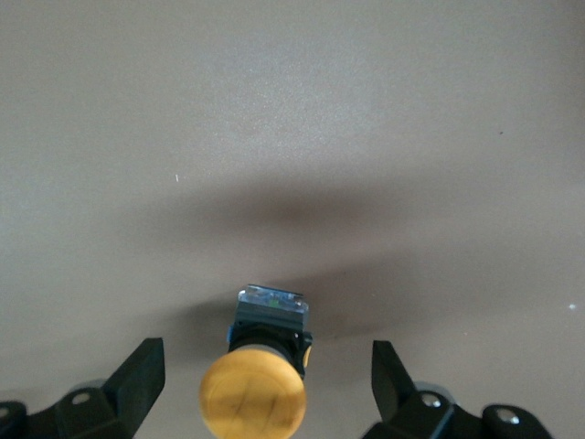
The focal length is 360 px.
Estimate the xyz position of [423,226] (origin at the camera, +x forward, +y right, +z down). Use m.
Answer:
(0.190, 0.069, 0.003)

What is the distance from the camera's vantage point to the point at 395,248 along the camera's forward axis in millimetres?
192

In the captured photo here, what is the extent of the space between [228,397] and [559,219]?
189 mm

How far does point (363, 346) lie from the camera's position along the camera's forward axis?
202 millimetres

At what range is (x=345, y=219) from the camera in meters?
0.190

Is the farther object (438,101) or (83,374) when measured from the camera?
(83,374)

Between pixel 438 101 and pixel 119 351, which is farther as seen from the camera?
pixel 119 351

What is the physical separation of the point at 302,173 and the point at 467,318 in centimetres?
12.4

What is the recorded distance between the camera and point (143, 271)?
7.75 inches

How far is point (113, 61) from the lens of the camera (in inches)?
7.05

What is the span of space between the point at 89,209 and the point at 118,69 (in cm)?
7.6

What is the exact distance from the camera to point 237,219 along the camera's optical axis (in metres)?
0.191

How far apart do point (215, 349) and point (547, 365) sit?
0.192m

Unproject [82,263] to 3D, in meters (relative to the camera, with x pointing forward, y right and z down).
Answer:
(0.197, -0.119, 0.024)

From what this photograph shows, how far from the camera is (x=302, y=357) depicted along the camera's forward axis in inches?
6.26

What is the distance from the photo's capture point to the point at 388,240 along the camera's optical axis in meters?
0.192

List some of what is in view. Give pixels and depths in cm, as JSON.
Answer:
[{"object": "yellow button", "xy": [252, 394], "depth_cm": 12.2}]
